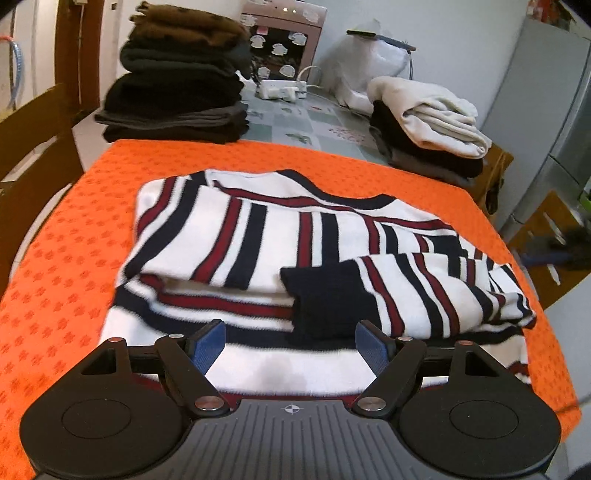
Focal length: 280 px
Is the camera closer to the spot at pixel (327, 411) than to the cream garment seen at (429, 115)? yes
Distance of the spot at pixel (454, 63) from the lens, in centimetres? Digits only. 93.0
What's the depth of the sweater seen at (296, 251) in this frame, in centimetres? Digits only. 28.3
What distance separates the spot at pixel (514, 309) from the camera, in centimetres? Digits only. 26.8
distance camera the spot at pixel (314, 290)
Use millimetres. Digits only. 242
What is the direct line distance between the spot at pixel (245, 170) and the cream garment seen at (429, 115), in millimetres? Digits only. 411
